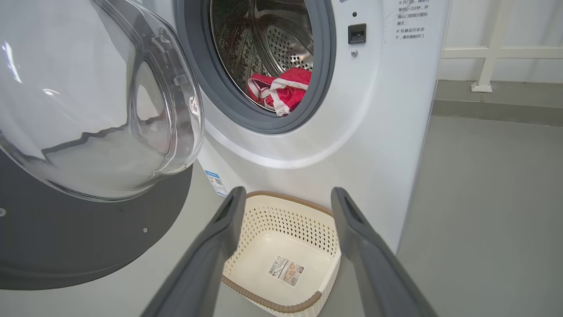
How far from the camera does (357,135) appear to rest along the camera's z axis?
34.1cm

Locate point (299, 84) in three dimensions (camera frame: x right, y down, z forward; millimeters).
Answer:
(38, -155, 446)

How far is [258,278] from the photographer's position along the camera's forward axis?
0.52m

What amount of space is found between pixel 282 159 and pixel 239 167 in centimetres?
15.4

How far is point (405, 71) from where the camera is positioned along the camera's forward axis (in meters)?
0.26

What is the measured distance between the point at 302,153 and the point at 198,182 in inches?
23.62

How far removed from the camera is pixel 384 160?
13.44 inches

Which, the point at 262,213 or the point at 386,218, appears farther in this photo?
the point at 262,213

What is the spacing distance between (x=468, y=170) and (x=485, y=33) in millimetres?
587

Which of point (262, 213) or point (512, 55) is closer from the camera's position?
point (262, 213)

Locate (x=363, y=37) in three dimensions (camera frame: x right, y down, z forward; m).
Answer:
(0.106, -0.157, 0.273)

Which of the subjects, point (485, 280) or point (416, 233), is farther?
point (416, 233)

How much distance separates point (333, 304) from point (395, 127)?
1.250 feet

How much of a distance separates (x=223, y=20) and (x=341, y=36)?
0.35 meters

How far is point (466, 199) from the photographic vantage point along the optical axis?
580 mm

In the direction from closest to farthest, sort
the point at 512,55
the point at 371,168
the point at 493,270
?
the point at 371,168 < the point at 493,270 < the point at 512,55

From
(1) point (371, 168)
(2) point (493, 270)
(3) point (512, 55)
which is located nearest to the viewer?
(1) point (371, 168)

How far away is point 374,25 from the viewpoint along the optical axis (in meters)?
0.26

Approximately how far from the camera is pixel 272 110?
1.718 ft

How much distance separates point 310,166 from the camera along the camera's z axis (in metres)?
0.44

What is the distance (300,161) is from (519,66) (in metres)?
1.12

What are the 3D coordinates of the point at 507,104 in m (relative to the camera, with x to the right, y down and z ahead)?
(0.856, -0.210, 0.771)

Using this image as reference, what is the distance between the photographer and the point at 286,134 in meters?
0.45
